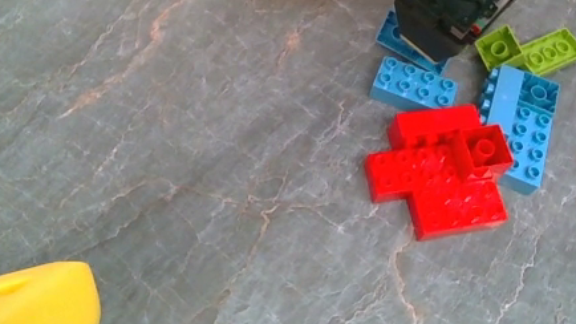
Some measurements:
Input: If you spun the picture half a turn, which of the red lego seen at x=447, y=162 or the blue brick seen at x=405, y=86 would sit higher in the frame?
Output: the red lego
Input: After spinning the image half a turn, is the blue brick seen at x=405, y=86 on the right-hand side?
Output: no
